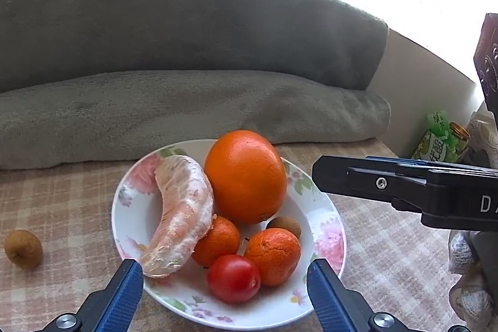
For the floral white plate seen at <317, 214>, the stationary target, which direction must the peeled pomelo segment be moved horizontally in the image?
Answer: right
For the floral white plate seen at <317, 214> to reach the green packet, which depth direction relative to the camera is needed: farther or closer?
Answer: farther
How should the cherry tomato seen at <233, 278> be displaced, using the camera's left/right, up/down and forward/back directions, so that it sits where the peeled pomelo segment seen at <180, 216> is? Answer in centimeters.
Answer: 3.1 to the left, then 3.6 up, then 0.3 forward
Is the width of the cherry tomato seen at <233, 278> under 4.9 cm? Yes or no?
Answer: Yes
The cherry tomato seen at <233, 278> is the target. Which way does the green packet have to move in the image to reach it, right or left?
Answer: left
